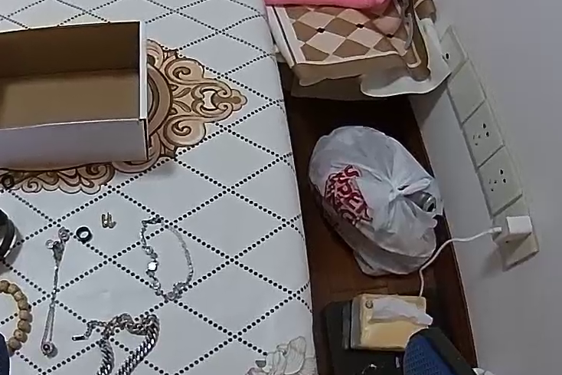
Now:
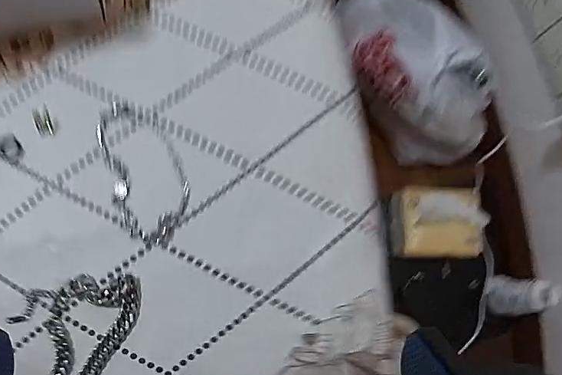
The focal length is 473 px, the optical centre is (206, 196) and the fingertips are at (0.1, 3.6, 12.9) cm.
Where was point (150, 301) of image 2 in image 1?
[164, 333]
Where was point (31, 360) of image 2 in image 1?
[85, 364]
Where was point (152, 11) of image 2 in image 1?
[178, 156]
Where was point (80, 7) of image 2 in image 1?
[134, 152]
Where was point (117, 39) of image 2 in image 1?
[155, 173]
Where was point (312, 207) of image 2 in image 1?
[267, 284]
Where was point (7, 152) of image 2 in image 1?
[80, 236]
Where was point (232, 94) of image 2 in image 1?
[224, 213]
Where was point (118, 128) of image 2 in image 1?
[152, 228]
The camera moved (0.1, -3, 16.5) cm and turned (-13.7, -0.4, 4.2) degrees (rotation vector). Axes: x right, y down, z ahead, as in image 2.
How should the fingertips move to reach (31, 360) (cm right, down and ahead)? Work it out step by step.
Match in image 1: (85, 364)
Lens distortion: large, but it mostly cancels out here
With the camera's turn undone = (85, 364) rotated by (13.7, 0.4, -4.2) degrees = (103, 252)
Disparity in y = 252 - 360 = -108 px
Pixels from centre = 252 - 196 = 56 px
Depth = (focal length * move down - pixels from centre * move ahead) / disparity = (473 * (-3) - 56 * 16.5) / (-108) = (-1419 - 924) / (-108) = -2343 / (-108) = 21.7 cm
Right of the camera ≈ -8.9 cm
Down from the camera ≈ 8.3 cm
From the fingertips = (right, down, depth) - fingertips = (-8.9, 8.3, 21.7) - (0.1, 3.6, 12.9) = (-9.0, 4.7, 8.8) cm
Is that point where the fingertips would close? no
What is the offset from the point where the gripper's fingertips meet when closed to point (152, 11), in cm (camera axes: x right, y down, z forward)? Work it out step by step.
Match in image 1: (178, 156)
Lens distortion: too large to triangulate
Depth by eye ≈ 26.7 cm
Right of the camera ≈ -3.2 cm
Down from the camera ≈ -11.0 cm
From the fingertips = (right, down, depth) - fingertips = (-3.2, -11.0, 26.7) - (0.1, 3.6, 12.9) = (-3.3, -14.6, 13.8) cm
Is that point where the fingertips would close? no
